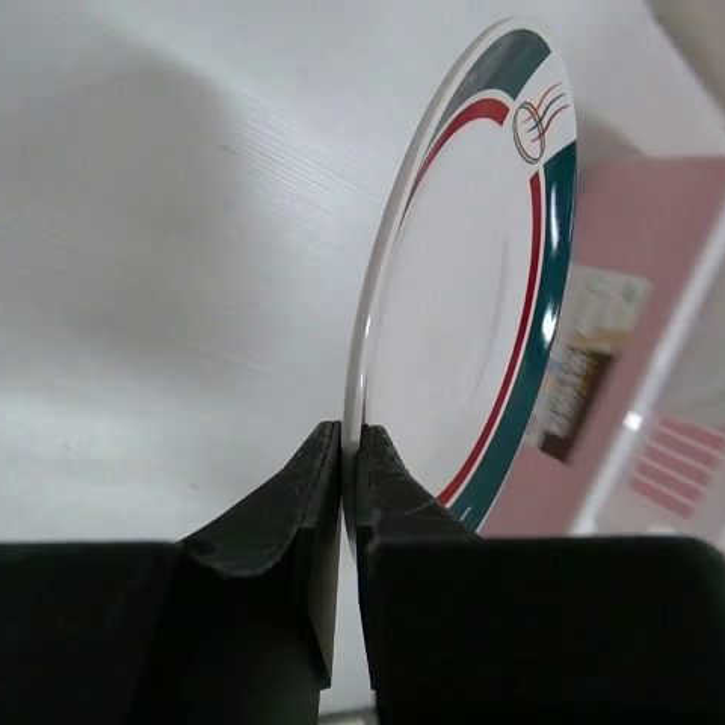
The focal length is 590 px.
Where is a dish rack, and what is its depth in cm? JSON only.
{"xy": [612, 461], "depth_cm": 40.5}
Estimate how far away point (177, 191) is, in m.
0.33
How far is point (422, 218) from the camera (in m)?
0.15
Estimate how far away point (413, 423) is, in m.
0.19
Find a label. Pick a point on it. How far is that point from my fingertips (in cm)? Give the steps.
Where the fingertips would meet: at (349, 435), depth: about 14.9 cm
Label: at (604, 301), depth: about 45.2 cm
Ahead = object depth - fingertip depth = 45.2 - 14.9 = 30.3 cm
Right of the fingertips: about 18.4 cm
Down from the fingertips: about -7.0 cm
Distance = sqrt(ahead^2 + right^2 + down^2) = sqrt(30.3^2 + 18.4^2 + (-7.0)^2) = 36.1 cm
